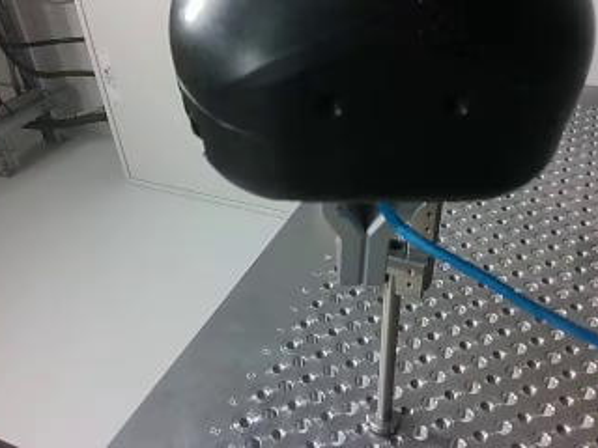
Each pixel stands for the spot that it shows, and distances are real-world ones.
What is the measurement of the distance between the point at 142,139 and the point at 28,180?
47.6 centimetres

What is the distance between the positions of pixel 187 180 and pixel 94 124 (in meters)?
0.659

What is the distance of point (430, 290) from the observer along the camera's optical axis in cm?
39.2

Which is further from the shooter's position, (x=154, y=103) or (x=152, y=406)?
(x=154, y=103)

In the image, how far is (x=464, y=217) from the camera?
1.504 feet

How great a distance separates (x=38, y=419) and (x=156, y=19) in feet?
3.159

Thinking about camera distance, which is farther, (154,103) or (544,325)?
(154,103)

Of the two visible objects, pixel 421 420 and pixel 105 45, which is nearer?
pixel 421 420

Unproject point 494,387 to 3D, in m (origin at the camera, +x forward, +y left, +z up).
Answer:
(0.323, -0.113, -0.094)

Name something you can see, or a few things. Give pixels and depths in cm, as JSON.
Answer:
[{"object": "post", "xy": [387, 364], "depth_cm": 27.8}]

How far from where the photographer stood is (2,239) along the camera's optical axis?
164.1cm

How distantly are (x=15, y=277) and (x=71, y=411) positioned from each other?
50.7cm

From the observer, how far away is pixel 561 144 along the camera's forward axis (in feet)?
1.788

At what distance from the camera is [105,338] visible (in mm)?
1312

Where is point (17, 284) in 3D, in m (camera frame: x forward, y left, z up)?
(1.484, 0.721, -0.156)

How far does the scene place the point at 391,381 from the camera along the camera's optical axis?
286mm

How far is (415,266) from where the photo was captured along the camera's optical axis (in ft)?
0.750

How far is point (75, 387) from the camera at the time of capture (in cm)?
120.7
